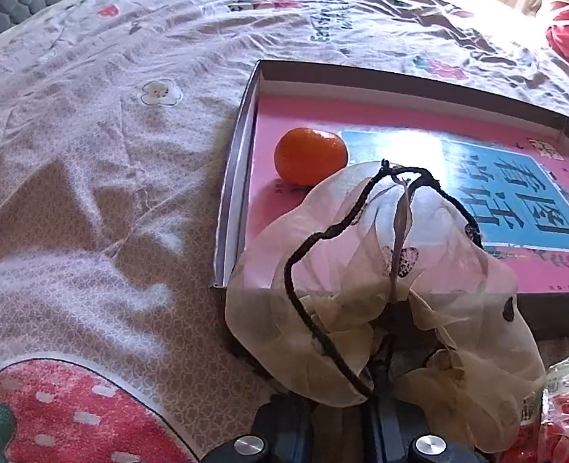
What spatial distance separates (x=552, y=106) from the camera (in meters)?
0.395

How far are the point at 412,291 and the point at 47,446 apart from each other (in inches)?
4.85

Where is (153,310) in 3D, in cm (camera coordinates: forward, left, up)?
(14.2, 5.2, -3.0)

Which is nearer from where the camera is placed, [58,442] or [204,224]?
[58,442]

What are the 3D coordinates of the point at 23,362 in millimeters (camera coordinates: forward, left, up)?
(112, 101, -44)

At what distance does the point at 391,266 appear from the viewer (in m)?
0.085

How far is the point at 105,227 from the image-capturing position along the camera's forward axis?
0.608 feet

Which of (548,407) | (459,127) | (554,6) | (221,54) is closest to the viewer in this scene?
(548,407)

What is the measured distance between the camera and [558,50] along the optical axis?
0.698m

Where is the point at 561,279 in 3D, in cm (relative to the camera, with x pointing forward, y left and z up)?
(16.4, -14.9, -2.3)

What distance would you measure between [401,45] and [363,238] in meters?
0.425

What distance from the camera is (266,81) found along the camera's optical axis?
28.5cm

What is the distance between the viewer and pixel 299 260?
0.088 meters

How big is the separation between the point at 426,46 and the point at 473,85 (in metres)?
0.103

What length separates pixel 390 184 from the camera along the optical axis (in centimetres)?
9.8

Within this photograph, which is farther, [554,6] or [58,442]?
[554,6]

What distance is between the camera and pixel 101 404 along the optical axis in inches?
4.17

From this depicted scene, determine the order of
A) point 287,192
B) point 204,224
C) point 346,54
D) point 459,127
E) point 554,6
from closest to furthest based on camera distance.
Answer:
point 204,224, point 287,192, point 459,127, point 346,54, point 554,6

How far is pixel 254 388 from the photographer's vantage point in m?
0.121

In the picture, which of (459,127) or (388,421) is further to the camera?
(459,127)

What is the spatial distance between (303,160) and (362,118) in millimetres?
108

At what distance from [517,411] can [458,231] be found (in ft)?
0.167

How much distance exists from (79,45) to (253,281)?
414 millimetres
